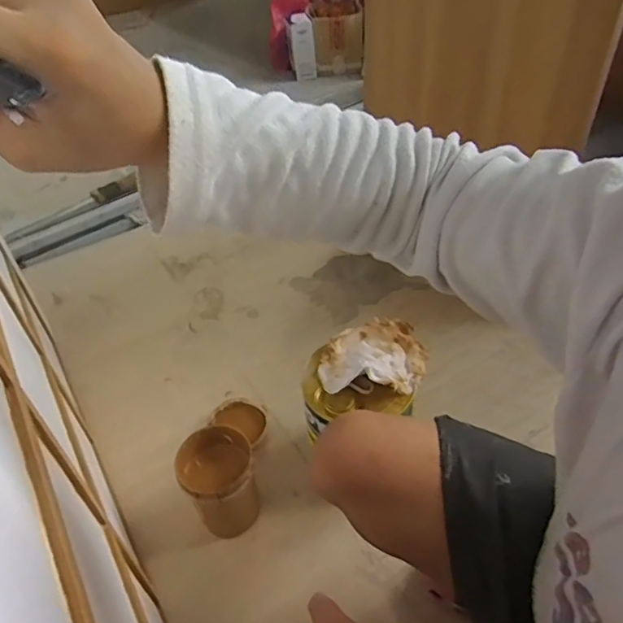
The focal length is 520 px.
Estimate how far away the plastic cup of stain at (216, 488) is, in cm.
78.3
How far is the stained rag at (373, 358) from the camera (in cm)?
76.0
